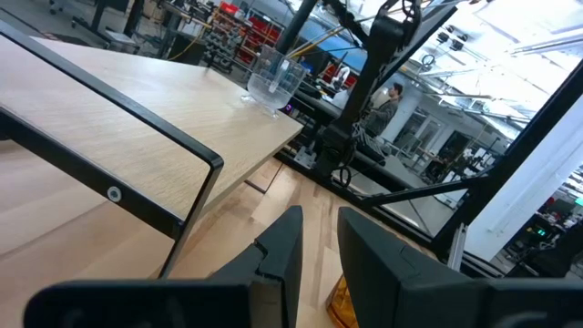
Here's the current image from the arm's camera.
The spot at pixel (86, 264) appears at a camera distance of 219 mm.
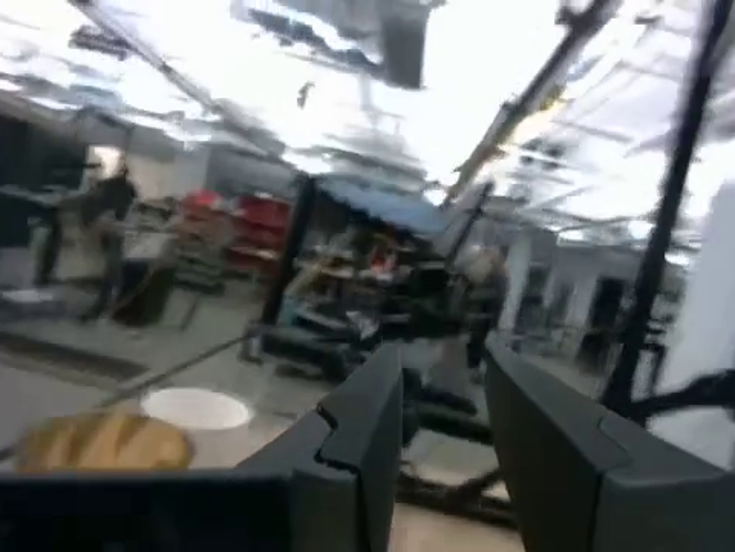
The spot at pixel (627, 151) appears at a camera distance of 4269 mm.
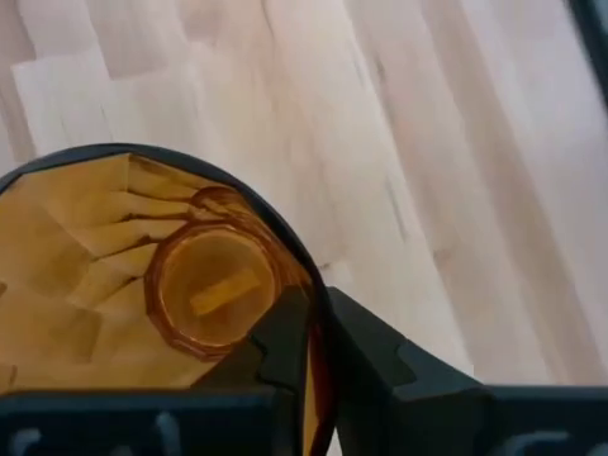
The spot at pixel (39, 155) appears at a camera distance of 191 mm.
